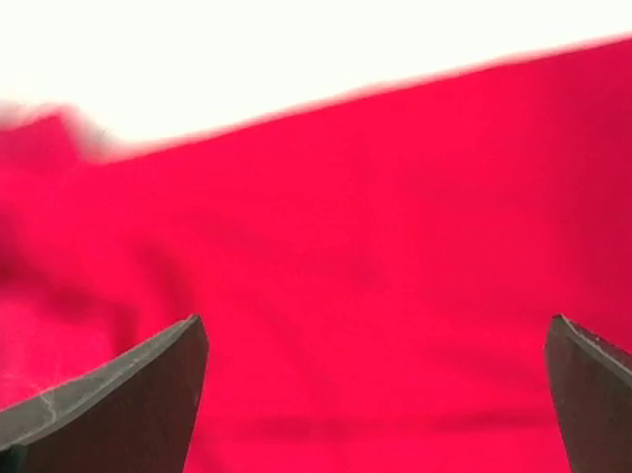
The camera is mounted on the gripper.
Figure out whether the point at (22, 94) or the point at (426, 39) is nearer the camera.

the point at (426, 39)

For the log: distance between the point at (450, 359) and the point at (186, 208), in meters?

around 0.182 metres

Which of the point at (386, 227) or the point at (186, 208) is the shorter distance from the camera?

the point at (386, 227)

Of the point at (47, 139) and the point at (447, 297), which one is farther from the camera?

the point at (47, 139)

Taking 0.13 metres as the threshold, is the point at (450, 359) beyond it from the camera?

yes

